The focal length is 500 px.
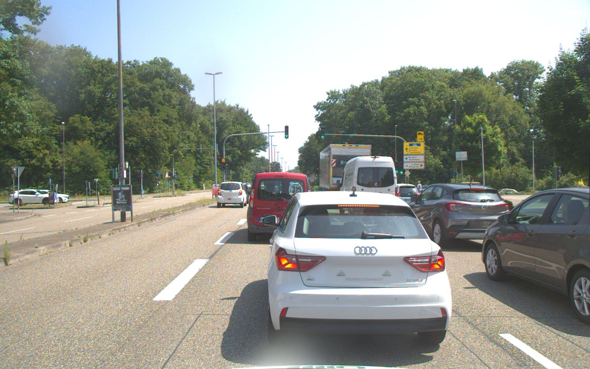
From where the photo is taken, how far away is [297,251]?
4338mm

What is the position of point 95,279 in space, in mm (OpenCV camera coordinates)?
(-3166, 1454, 7696)

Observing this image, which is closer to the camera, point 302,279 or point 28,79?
point 302,279

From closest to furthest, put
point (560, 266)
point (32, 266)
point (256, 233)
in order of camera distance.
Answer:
point (560, 266), point (32, 266), point (256, 233)

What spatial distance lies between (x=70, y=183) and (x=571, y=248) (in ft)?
251

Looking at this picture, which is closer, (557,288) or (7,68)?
(557,288)

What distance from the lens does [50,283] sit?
741cm

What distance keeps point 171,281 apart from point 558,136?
24035 millimetres

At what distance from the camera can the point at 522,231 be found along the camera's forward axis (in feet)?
23.4

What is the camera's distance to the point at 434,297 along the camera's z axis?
426 cm

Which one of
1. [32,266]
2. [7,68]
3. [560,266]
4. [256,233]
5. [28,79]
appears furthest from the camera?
[28,79]

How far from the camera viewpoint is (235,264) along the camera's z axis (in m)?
9.25

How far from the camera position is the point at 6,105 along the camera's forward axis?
32923 mm

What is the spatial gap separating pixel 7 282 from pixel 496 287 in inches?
290

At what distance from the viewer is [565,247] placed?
610cm

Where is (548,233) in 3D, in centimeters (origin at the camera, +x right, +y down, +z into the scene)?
(328, 65, 656)

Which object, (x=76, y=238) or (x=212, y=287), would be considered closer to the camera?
(x=212, y=287)

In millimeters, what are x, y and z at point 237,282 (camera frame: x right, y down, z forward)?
(-959, 1477, 7643)

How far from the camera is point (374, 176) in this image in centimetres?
2108

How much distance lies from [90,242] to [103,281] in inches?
207

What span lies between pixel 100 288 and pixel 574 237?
20.8 ft

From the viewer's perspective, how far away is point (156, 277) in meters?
7.89

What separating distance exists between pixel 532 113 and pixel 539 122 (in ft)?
1.80
